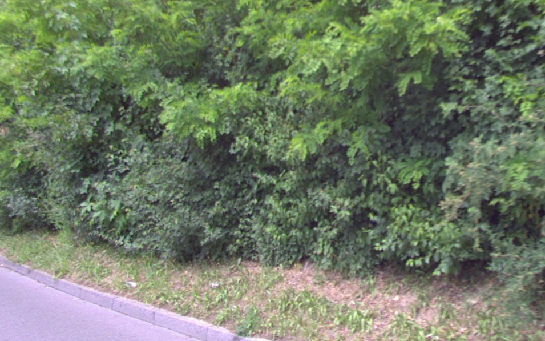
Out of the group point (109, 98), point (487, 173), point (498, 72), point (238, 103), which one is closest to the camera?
point (487, 173)

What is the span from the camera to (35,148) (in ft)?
34.7

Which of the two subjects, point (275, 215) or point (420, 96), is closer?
point (420, 96)

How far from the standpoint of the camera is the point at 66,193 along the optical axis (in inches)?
357

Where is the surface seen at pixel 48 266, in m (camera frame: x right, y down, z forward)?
(-3.38, 1.43, 9.28)

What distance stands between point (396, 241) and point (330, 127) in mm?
1130

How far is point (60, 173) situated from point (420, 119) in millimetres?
6426

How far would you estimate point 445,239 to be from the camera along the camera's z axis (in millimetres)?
4335

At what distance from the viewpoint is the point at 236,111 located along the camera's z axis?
5.97 m

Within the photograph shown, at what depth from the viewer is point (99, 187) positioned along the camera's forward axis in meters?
8.27

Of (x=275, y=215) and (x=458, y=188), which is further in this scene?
(x=275, y=215)

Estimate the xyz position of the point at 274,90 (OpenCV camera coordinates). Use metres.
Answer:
(0.04, -0.83, 6.15)

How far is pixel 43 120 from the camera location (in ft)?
30.2

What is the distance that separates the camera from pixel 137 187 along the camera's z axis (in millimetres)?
7874

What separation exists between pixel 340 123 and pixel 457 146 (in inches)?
41.3

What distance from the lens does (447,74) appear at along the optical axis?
4.10 meters

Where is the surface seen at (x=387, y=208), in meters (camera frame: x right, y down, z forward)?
(0.96, 0.31, 4.66)

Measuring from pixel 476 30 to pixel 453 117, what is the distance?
63cm

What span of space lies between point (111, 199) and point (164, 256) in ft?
4.12

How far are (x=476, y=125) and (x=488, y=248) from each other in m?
0.94

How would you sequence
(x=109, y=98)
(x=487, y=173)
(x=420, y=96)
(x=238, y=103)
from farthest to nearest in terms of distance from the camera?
(x=109, y=98)
(x=238, y=103)
(x=420, y=96)
(x=487, y=173)

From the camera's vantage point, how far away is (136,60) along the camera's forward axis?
783 cm

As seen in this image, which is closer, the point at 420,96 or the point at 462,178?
the point at 462,178
